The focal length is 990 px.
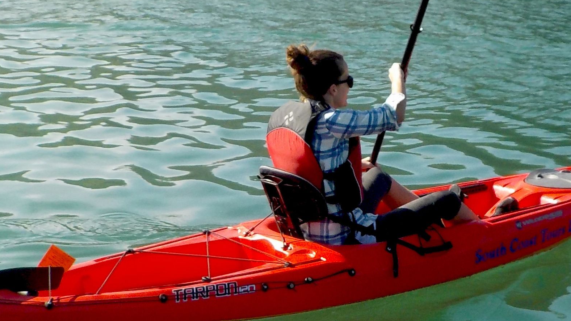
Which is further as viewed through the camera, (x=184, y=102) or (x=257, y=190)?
(x=184, y=102)

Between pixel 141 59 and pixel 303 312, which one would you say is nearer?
pixel 303 312

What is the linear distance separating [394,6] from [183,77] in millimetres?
7685

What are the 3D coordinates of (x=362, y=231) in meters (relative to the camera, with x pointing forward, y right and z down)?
(6.05, 0.47, 0.43)

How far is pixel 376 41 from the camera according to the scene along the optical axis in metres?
15.1

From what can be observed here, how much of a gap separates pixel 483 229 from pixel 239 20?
11.0 metres

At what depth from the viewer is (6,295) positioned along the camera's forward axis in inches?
208

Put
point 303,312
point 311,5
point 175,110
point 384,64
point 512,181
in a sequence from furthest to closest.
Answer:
point 311,5 → point 384,64 → point 175,110 → point 512,181 → point 303,312

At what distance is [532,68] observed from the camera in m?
13.3

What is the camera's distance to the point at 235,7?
18.2m

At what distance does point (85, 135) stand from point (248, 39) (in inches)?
225

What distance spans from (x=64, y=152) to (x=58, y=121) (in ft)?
3.79

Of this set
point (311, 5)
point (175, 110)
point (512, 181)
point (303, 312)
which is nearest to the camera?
point (303, 312)

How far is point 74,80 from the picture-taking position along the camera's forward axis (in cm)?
1196

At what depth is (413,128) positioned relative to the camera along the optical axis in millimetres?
10234

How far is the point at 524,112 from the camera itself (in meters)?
10.9

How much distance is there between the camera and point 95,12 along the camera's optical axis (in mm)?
17091

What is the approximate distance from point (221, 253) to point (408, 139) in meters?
4.20

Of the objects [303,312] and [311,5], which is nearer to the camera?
[303,312]

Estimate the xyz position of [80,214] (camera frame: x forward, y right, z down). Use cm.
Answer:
(748, -151, 39)

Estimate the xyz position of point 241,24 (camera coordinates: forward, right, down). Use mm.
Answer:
(16419, -719, -2264)

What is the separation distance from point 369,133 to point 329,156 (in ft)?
0.88

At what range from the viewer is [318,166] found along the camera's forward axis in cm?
571
